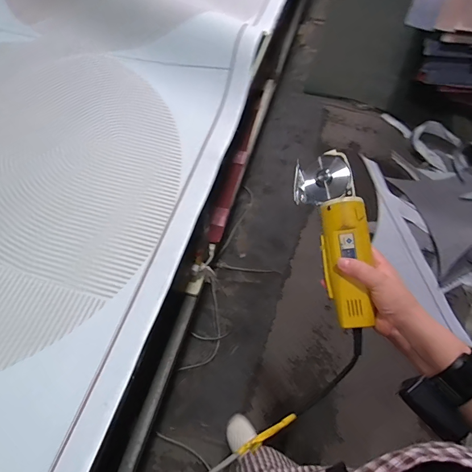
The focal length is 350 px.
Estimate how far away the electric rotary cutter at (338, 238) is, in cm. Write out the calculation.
Opposite edges: (316, 161), (374, 324)
Real size parallel to the image plane ~ 23.5 cm
Size in pixels = sqrt((374 - 316)**2 + (324 - 161)**2) = 173 px
Distance = focal length * real size / size in pixels = 350 * 23.5 / 173 = 47.5 cm
